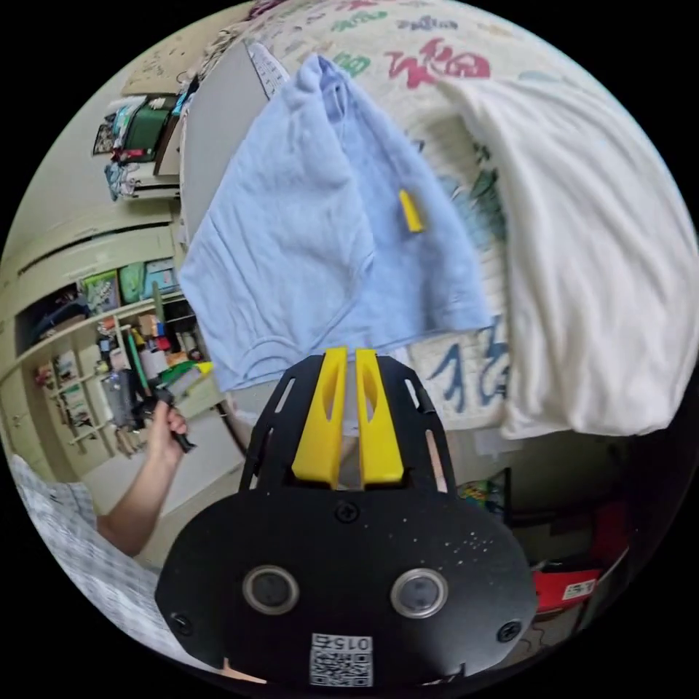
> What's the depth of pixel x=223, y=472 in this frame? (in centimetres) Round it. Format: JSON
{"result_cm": 266}
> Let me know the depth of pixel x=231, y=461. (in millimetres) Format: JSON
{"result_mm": 2819}
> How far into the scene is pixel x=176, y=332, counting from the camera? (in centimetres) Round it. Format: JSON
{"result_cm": 216}
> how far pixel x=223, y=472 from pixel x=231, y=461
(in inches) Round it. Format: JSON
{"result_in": 10}
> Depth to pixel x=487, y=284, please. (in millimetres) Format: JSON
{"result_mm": 209}
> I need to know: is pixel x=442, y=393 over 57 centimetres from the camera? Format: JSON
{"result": false}
